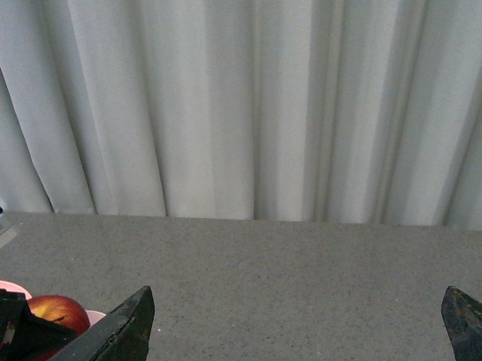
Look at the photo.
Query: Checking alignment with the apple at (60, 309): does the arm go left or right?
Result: Left
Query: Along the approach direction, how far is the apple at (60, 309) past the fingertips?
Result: 0.177 m
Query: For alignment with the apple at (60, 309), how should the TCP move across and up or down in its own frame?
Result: 0.209 m to the left, then 0.184 m down
